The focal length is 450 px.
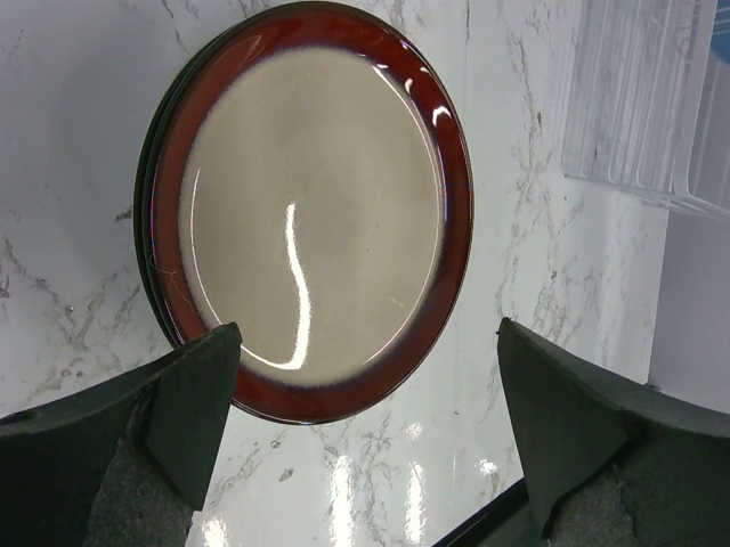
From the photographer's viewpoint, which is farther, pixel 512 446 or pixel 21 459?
pixel 512 446

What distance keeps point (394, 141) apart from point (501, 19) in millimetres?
187

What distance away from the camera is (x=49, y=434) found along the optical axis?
0.063 meters

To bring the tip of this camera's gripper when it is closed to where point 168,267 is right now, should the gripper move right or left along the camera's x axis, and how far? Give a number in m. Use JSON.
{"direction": "left", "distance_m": 0.074}

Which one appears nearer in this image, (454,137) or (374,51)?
(374,51)

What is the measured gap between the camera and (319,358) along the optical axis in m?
0.248

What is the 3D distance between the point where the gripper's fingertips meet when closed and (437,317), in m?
0.148

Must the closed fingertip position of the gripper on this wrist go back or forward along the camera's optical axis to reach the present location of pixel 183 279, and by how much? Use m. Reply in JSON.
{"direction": "forward", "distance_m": 0.025}

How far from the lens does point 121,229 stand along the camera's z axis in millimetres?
203

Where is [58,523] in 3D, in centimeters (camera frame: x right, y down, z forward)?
(-4.8, 3.8, 6.8)

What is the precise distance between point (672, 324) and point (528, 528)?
467 millimetres

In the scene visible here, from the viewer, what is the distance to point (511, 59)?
1.227 ft

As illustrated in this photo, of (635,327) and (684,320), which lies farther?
(684,320)

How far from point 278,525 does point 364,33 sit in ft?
0.965

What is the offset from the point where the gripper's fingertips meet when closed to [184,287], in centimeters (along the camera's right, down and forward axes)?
(-7.2, -1.4, 2.6)

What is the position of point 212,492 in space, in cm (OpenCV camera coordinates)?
(-9.0, 12.4, 25.3)

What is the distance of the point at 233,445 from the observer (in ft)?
0.843

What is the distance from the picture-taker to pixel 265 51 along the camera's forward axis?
0.187 meters

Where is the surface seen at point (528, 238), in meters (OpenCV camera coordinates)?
(0.152, -0.035, 0.432)

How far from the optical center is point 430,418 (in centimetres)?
37.3

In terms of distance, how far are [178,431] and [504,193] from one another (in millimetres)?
352

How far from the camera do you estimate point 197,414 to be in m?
0.113

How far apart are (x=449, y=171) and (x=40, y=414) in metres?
0.249

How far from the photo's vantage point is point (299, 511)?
0.296m

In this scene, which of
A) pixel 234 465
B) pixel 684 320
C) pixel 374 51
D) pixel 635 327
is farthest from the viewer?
pixel 684 320

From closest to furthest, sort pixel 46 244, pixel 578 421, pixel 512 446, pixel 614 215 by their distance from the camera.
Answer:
1. pixel 578 421
2. pixel 46 244
3. pixel 512 446
4. pixel 614 215

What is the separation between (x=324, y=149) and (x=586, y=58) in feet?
1.205
